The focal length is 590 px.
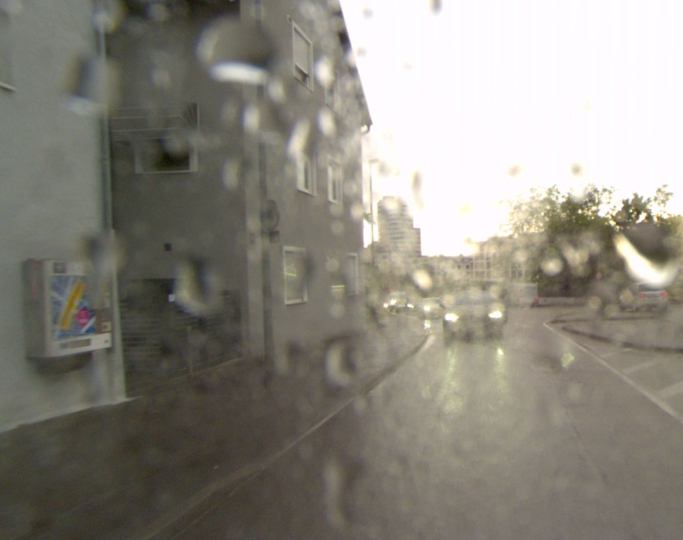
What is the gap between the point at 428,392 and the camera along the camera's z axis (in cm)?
921

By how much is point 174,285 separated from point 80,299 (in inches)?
211

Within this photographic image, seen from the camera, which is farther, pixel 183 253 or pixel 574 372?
pixel 183 253

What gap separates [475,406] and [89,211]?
5.40m

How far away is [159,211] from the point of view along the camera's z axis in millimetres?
13905

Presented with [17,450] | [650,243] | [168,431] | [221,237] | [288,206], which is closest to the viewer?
[17,450]

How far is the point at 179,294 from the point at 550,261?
5463cm

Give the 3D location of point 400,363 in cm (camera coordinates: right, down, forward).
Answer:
(135, 194, 1219)

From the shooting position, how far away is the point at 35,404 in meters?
7.36

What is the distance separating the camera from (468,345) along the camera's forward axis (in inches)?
649

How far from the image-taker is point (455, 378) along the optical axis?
33.9 ft

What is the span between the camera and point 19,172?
7326mm

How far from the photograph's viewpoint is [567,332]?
1775 centimetres

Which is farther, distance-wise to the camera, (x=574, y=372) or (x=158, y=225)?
(x=158, y=225)

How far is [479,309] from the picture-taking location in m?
17.9

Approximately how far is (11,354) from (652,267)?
184ft

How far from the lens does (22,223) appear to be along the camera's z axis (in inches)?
288

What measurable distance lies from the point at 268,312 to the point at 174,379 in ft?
7.17

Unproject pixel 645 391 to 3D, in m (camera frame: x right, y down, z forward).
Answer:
(4.38, 1.77, 7.63)

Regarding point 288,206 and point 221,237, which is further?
point 288,206

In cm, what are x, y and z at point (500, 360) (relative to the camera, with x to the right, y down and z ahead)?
(351, 197, 1226)

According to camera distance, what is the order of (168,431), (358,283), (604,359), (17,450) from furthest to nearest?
(358,283) → (604,359) → (168,431) → (17,450)

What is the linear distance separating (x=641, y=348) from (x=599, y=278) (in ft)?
143
